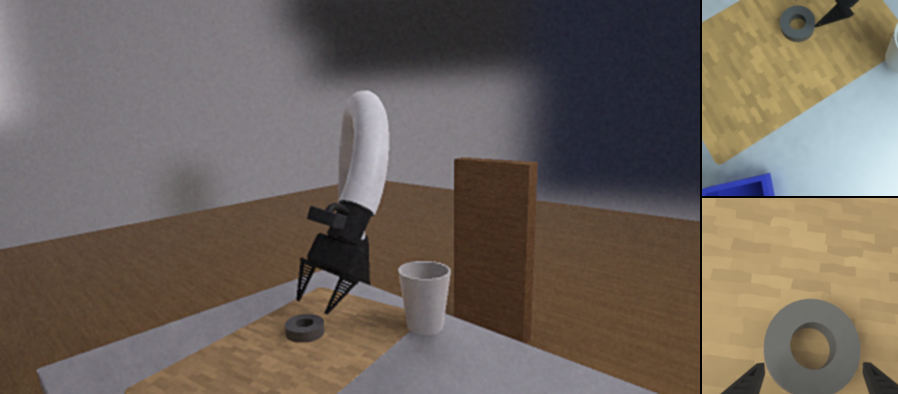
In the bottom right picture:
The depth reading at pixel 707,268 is 19.8cm.
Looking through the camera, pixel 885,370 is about 19.0cm away.
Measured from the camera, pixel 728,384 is 17.1cm away.
